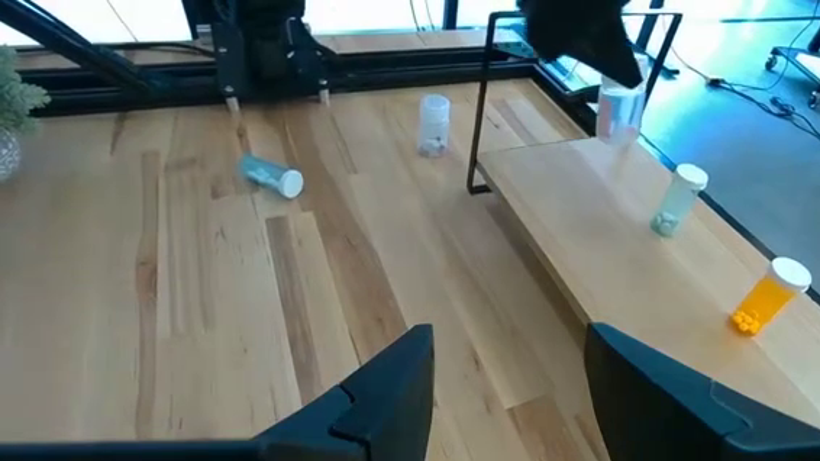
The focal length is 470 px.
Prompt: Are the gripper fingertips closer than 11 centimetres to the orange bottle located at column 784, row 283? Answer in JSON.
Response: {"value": false}

